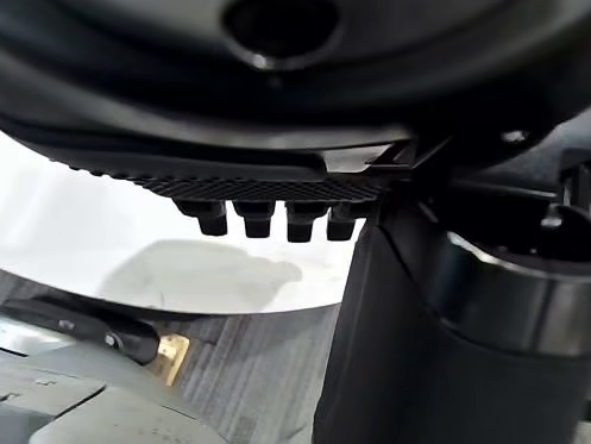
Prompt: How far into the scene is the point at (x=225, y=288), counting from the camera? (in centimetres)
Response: About 23.5 cm.

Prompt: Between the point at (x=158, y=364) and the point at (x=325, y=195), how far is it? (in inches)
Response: About 22.8 in.

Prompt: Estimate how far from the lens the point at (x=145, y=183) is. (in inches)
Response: About 3.1 in.

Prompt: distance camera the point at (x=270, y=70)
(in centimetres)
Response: About 4.7 cm.

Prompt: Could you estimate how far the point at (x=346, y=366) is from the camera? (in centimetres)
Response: About 5.9 cm.

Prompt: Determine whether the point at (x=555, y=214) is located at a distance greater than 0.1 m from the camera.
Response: No.

